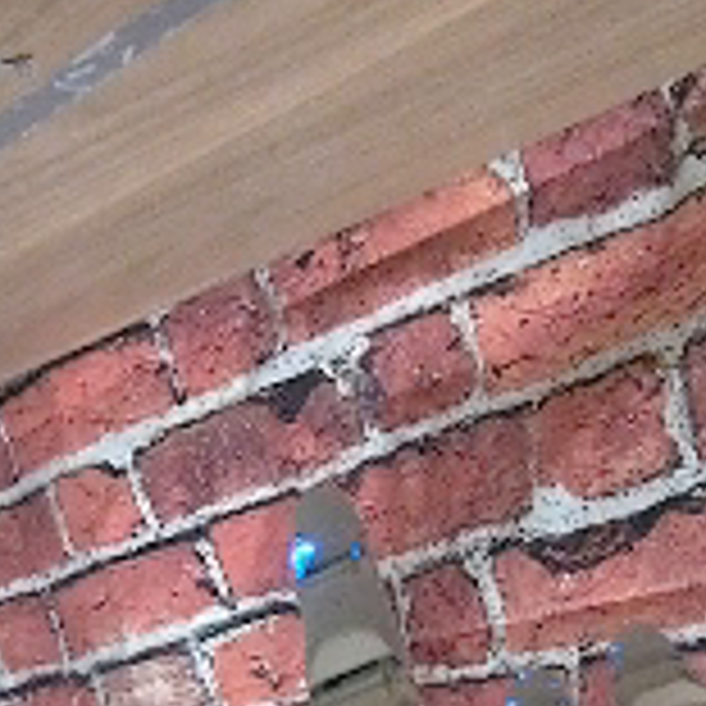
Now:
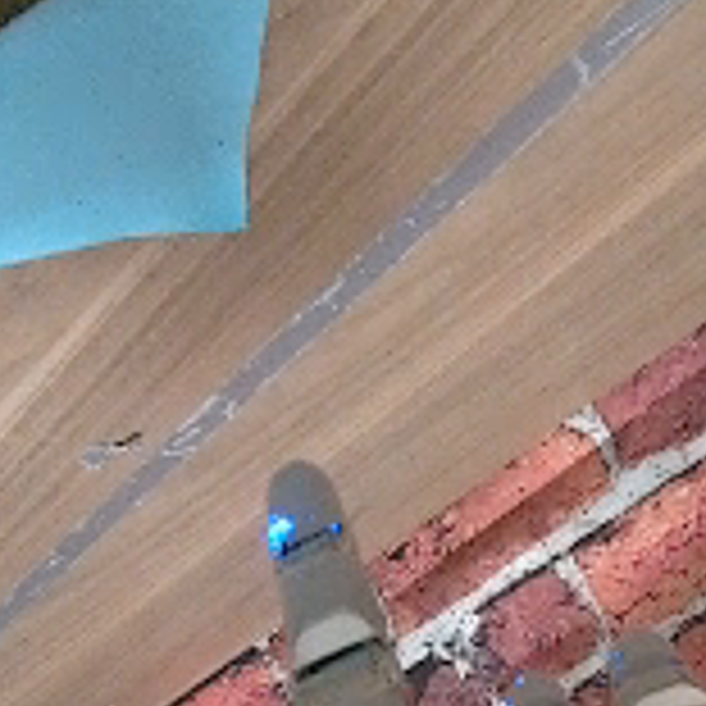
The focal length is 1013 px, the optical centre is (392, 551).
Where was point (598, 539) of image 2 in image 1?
[495, 291]
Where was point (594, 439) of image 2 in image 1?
[512, 189]
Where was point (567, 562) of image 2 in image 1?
[461, 307]
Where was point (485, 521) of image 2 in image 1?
[391, 248]
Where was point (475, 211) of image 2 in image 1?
out of view
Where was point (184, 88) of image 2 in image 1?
out of view
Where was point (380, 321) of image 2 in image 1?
out of view
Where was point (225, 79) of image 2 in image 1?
out of view
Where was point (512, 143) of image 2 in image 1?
out of view
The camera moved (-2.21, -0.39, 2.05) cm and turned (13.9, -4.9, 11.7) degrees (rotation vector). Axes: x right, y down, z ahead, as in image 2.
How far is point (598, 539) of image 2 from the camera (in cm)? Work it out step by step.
In image 1: (495, 291)
Lens distortion: small, but non-square pixels can throw off triangulation
Estimated depth ≈ 57.6 cm
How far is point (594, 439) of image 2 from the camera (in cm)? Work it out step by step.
In image 1: (512, 189)
Lens distortion: small, but non-square pixels can throw off triangulation
Estimated depth ≈ 57.6 cm
